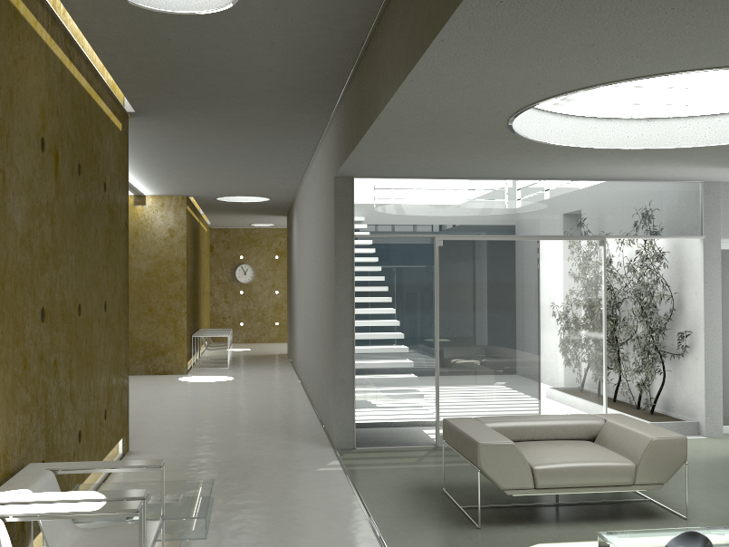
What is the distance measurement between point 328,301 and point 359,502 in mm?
3050

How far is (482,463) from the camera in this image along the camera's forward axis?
5.31 meters

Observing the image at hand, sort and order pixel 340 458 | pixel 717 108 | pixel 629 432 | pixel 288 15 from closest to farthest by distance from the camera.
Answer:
pixel 288 15
pixel 629 432
pixel 717 108
pixel 340 458

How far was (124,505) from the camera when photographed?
345 cm

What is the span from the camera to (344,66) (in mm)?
6183

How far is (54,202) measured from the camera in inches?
196

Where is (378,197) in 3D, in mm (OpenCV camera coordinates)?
(135, -756, 8033)

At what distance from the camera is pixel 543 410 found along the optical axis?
323 inches

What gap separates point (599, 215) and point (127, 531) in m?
5.94

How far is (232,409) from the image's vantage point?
34.4 feet

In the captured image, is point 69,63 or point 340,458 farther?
point 340,458

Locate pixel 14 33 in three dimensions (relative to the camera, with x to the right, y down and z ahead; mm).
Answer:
(-1818, -1251, 4158)

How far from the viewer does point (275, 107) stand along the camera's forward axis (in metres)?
7.57

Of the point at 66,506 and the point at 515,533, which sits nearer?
the point at 66,506

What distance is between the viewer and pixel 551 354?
822 centimetres

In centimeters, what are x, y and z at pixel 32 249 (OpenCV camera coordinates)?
(-186, -13, 446)

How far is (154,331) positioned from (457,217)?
8.26 metres

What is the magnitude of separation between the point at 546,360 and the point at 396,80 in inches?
178

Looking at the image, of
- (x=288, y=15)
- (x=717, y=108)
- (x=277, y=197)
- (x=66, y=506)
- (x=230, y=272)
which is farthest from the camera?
(x=230, y=272)

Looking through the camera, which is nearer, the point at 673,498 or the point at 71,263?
the point at 71,263

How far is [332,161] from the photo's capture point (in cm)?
811

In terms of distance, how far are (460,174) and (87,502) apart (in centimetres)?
523

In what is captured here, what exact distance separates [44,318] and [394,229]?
4.04m
